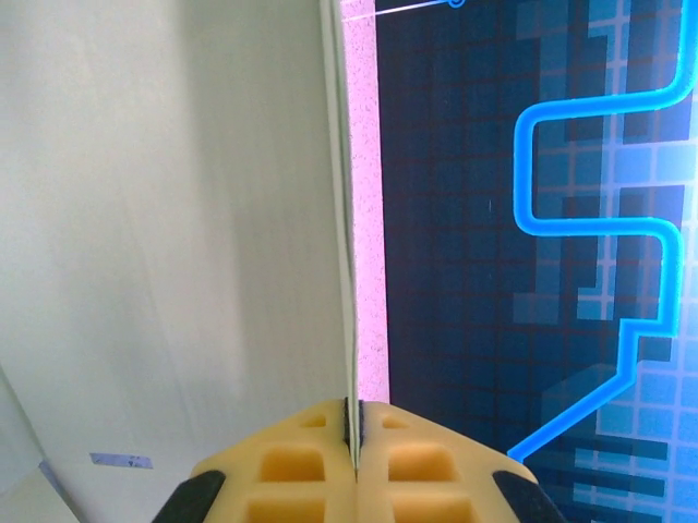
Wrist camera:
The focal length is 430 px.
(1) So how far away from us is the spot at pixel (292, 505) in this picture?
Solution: 5.7 centimetres.
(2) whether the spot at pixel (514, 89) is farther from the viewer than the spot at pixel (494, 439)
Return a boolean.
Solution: False
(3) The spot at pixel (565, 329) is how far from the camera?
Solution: 45.2 centimetres.
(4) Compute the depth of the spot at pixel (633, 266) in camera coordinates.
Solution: 42.1 centimetres.
